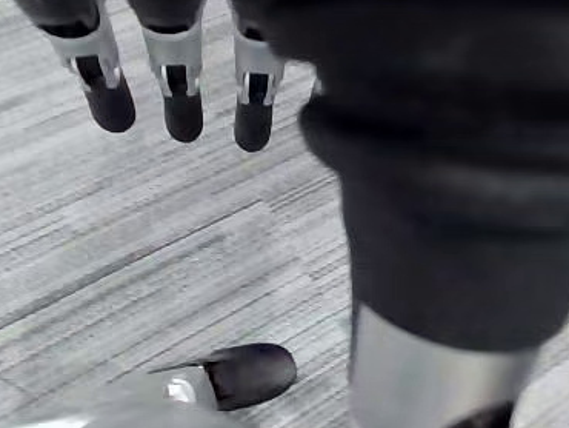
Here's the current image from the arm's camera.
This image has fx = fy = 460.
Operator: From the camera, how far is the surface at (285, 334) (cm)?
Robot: 59.0 centimetres
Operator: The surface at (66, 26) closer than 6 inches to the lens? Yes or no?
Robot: yes
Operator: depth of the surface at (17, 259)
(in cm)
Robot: 57.6 centimetres
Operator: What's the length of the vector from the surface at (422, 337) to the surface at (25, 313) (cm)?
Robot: 60.6 centimetres
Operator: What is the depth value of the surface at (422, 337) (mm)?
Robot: 62 millimetres
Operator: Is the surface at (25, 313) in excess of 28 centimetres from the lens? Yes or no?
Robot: yes
